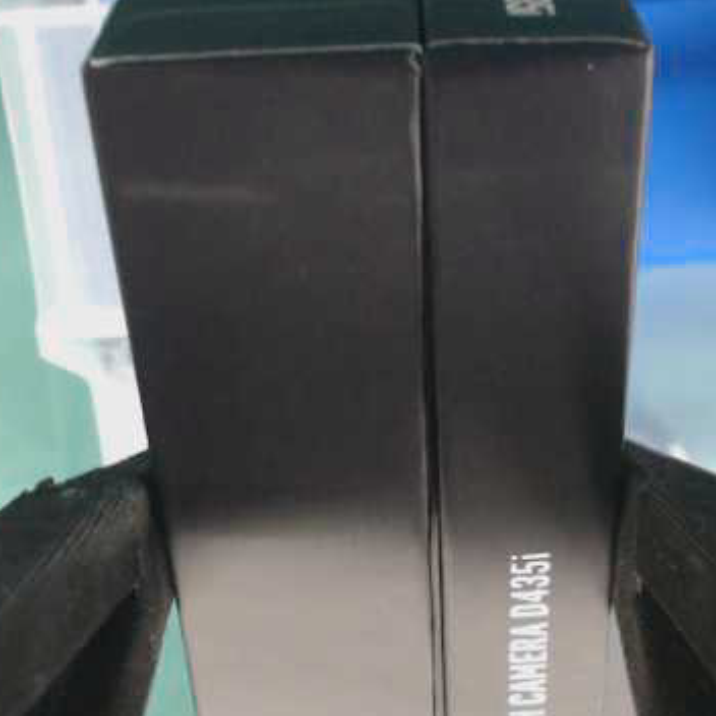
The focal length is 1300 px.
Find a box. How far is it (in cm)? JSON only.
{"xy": [535, 39], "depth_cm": 11.8}
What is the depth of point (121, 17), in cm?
12.5
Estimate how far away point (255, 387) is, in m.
0.137
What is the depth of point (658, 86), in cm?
42.6
